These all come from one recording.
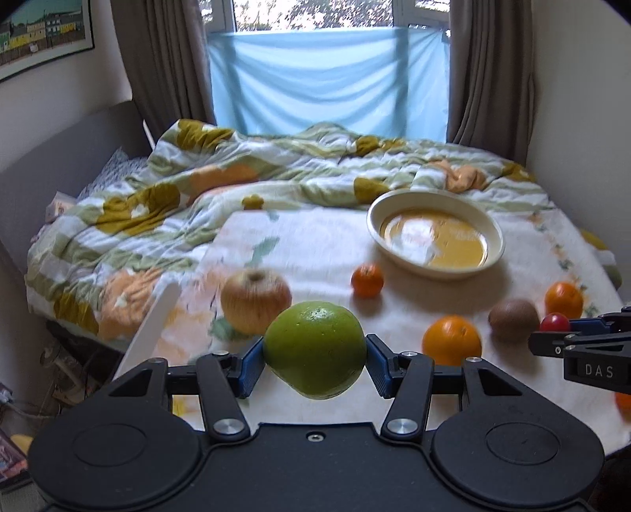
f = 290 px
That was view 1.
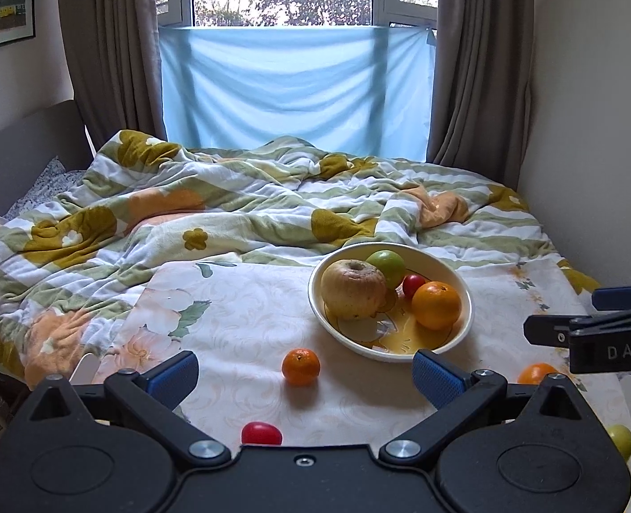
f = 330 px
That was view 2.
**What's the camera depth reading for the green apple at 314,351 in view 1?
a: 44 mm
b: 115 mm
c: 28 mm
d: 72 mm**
b

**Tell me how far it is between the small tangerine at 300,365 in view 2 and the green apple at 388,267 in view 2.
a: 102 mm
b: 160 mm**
b

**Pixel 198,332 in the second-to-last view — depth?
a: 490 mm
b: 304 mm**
b

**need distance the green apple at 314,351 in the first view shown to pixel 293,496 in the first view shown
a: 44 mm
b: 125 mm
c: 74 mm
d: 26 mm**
c

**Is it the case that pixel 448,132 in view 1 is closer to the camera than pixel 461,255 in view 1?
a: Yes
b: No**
b

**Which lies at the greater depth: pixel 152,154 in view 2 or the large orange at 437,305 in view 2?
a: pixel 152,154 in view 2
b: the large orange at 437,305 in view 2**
a

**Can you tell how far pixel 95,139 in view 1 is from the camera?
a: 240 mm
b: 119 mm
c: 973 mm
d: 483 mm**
c

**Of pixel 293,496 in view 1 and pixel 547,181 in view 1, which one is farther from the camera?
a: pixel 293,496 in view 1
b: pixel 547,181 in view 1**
b

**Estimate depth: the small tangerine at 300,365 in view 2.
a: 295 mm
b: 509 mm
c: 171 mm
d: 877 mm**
a

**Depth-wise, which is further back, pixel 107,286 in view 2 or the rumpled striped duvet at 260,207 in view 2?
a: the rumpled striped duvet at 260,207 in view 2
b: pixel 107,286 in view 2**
a

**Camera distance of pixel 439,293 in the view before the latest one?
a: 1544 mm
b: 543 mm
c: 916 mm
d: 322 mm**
d

